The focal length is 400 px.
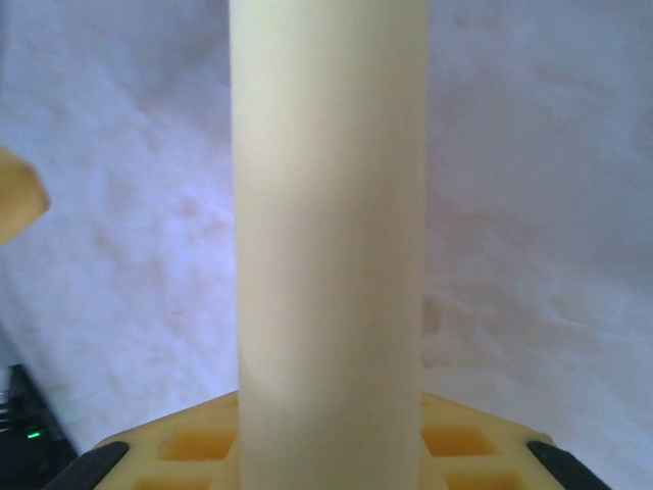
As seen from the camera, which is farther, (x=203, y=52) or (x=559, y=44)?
(x=203, y=52)

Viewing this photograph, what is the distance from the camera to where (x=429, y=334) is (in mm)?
163

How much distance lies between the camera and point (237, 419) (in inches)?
2.80

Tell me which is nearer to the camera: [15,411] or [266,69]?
[266,69]

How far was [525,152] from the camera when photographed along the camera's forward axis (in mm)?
139

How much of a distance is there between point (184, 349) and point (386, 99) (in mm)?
246

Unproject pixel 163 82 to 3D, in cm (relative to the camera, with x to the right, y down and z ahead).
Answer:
(-10.6, -10.9, 26.0)

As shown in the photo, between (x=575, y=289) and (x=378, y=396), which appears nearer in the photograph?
(x=378, y=396)

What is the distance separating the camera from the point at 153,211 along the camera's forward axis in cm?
27.3

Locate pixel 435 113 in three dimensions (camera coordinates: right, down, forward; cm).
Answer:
(4.3, -5.3, 15.7)

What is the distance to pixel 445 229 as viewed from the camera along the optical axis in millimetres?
157

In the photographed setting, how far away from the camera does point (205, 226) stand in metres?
0.241

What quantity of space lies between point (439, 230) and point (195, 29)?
193 millimetres

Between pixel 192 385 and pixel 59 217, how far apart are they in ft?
0.724

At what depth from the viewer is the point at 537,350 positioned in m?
0.140

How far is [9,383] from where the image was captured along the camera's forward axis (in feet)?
1.402

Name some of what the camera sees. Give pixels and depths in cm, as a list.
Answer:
- sheet (500,225): 14.5 cm

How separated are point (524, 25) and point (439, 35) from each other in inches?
1.22
